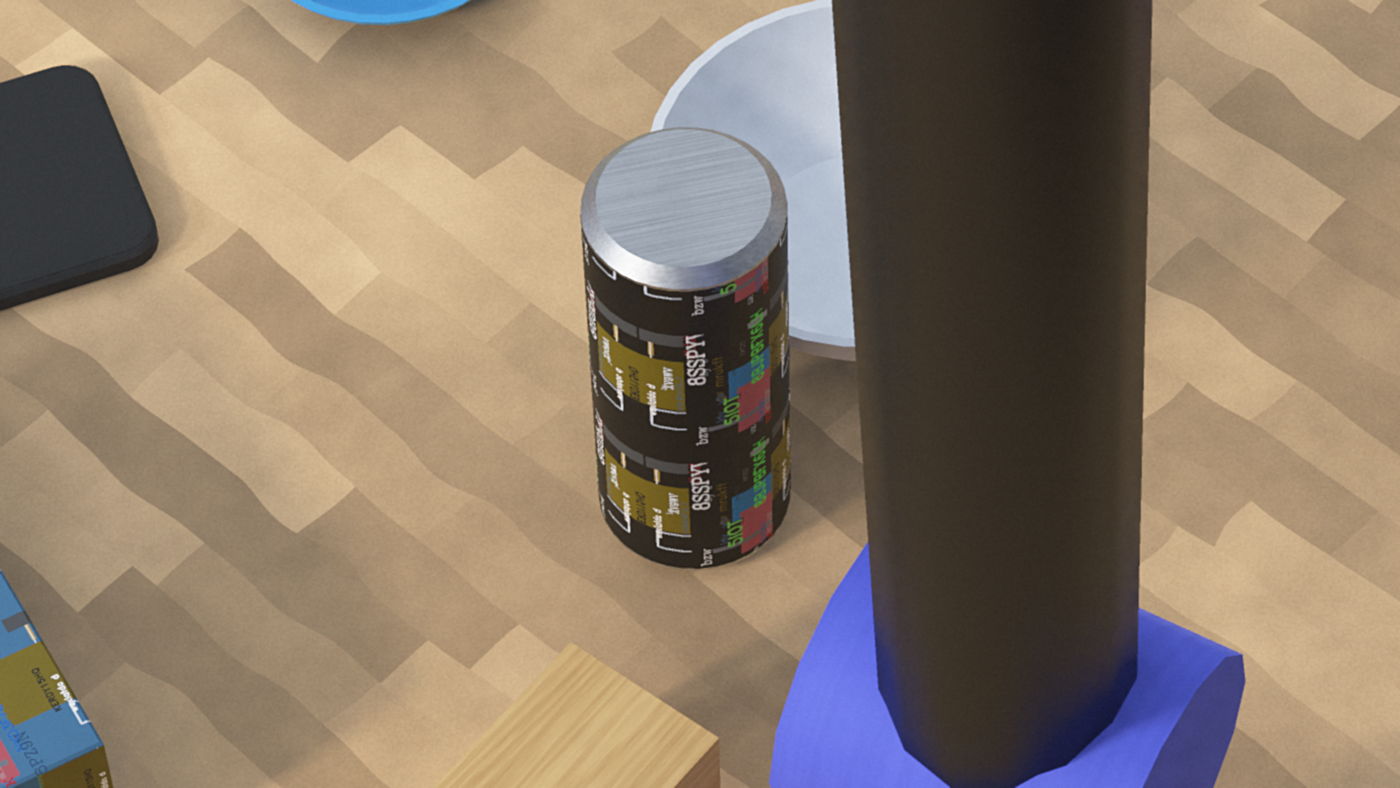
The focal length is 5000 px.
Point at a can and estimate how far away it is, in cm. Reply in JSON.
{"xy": [689, 345], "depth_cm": 128.3}
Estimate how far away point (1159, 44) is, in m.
1.479
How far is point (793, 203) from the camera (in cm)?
144.1
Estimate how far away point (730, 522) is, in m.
1.351
